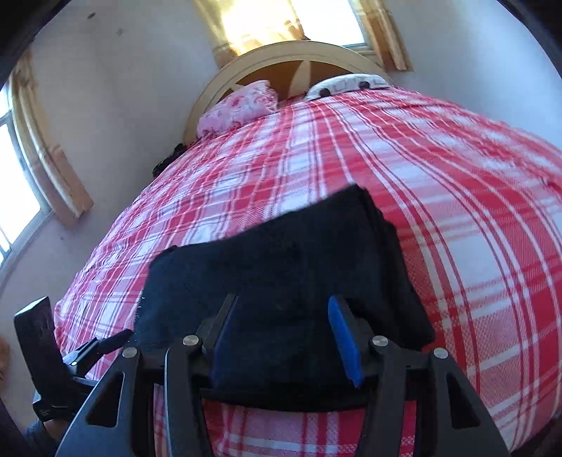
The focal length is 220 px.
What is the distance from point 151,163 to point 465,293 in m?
2.46

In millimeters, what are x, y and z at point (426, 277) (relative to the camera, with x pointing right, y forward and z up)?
(103, 129, -25)

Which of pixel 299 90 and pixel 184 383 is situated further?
pixel 299 90

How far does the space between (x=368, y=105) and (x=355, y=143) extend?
0.48 m

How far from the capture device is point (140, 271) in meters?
0.33

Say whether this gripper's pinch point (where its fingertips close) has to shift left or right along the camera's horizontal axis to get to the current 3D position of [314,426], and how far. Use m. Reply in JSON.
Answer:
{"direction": "right", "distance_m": 0.019}

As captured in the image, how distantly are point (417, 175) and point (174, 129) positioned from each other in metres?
2.12

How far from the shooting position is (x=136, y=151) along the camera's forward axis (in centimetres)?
164.4

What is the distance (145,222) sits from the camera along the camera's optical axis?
498mm

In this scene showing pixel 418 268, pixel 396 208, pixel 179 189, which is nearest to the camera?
pixel 418 268

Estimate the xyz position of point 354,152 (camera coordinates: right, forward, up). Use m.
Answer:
(0.137, 0.369, 0.172)

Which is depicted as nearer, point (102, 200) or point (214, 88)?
point (102, 200)

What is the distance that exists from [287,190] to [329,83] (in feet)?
4.15

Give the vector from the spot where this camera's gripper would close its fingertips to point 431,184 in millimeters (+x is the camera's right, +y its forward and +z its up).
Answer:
(172, 73, 105)

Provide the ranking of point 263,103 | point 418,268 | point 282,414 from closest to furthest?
point 282,414 → point 418,268 → point 263,103

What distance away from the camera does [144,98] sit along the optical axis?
1.43 meters

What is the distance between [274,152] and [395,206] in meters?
0.40

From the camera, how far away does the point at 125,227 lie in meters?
0.56

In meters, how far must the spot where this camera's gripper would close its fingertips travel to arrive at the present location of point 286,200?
0.21

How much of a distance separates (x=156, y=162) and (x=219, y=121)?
1194mm

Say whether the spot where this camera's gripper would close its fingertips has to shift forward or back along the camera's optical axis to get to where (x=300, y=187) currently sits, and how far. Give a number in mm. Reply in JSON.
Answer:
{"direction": "forward", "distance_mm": 202}

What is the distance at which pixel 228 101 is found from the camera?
45.56 inches

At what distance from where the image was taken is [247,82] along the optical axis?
53.95 inches

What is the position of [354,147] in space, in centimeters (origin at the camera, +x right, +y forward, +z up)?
(14.4, 38.7, 19.1)

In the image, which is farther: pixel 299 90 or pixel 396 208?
pixel 299 90

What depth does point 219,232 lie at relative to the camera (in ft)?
1.06

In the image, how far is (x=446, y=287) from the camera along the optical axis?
0.12 metres
